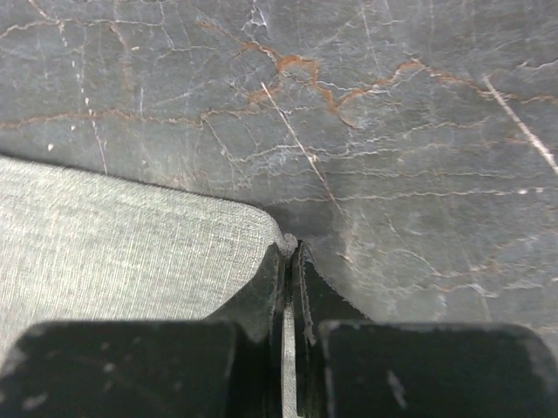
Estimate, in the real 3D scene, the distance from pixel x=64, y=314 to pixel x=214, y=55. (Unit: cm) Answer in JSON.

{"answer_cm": 12.8}

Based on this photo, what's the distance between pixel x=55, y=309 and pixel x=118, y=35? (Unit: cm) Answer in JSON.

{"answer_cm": 11.8}

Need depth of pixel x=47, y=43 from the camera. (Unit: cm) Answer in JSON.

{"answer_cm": 15.3}

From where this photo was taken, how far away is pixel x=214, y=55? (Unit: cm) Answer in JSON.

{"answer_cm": 15.1}

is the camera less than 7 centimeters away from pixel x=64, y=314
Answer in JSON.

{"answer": false}

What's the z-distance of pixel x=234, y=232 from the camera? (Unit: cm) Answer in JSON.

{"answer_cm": 15.9}

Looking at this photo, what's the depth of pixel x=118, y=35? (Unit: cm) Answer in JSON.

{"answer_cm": 15.1}

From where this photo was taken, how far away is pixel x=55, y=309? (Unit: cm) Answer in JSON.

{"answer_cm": 16.6}

